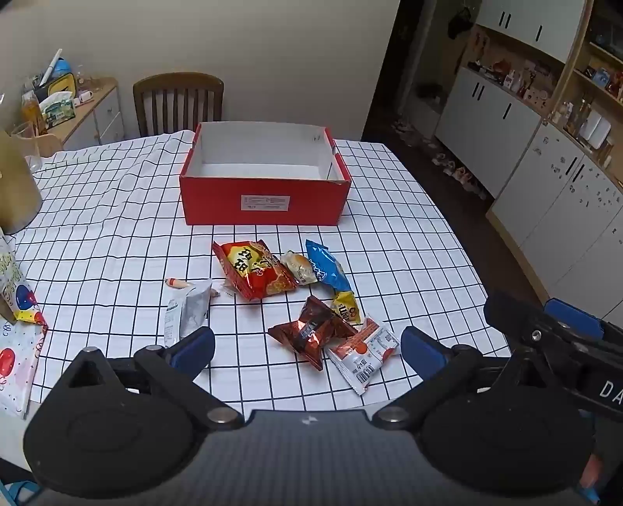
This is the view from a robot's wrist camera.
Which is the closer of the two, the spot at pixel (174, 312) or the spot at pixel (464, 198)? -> spot at pixel (174, 312)
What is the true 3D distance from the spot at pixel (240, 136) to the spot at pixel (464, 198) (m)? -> 2.19
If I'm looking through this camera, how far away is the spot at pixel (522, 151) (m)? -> 1.59
